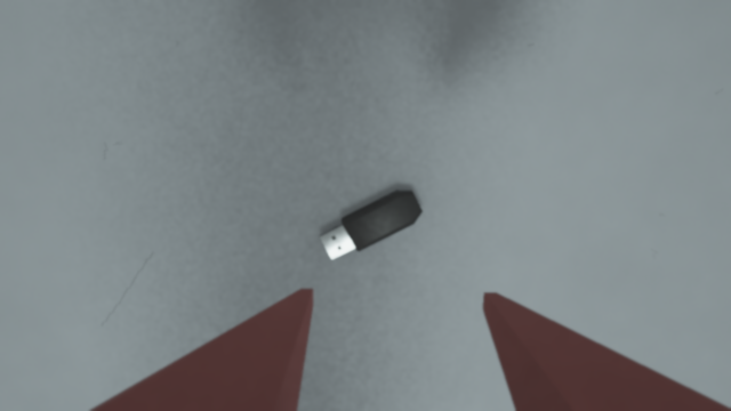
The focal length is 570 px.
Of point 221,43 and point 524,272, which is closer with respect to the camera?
point 221,43

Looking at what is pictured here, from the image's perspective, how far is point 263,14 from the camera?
23.2cm

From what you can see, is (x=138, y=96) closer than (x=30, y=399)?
Yes

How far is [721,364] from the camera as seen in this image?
271 mm

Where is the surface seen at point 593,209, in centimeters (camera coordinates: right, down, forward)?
(10.1, 0.2, 25.2)

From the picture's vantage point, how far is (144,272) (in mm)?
258

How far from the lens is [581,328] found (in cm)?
26.6

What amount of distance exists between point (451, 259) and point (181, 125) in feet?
0.436

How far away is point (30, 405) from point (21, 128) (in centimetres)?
13.5

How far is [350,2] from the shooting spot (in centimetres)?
23.1

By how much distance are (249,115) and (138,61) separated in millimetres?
50

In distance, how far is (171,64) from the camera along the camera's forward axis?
236 mm

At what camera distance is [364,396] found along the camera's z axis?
0.273 metres

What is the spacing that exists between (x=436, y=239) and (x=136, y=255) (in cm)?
13.6

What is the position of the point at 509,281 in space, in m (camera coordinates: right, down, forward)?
(0.066, 0.035, 0.260)

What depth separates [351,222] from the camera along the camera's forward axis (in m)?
0.245
